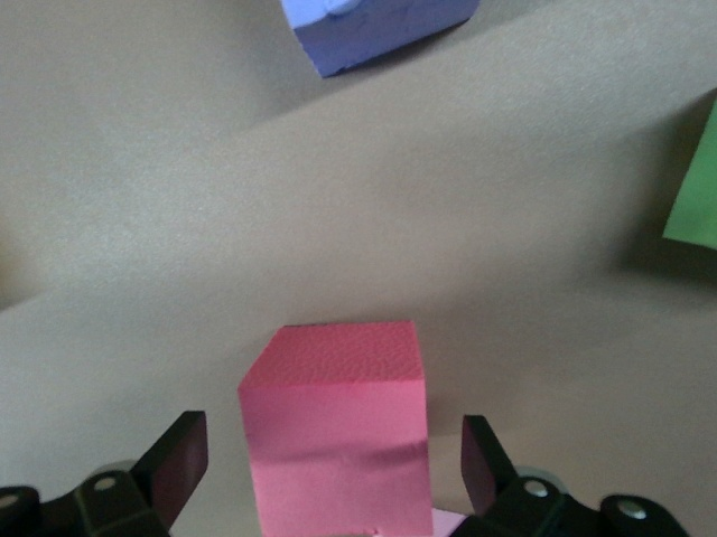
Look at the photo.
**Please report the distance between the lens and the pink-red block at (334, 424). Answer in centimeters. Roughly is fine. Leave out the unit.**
13

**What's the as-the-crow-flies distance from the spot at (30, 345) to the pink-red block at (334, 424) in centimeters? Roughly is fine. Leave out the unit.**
17

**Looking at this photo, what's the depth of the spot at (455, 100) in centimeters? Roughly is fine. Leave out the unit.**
17

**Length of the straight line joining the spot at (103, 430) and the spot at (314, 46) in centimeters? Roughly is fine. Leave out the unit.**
20

